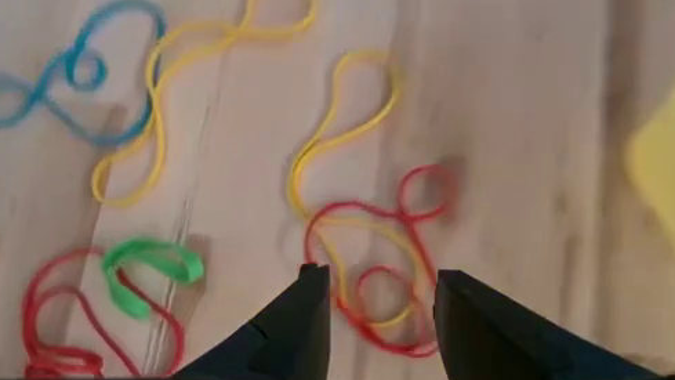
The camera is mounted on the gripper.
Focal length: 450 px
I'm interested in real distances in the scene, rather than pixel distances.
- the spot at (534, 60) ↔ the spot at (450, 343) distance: 6.6 inches
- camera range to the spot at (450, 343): 3.5 inches
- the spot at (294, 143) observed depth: 8.3 inches
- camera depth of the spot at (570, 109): 8.0 inches
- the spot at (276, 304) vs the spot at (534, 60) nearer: the spot at (276, 304)
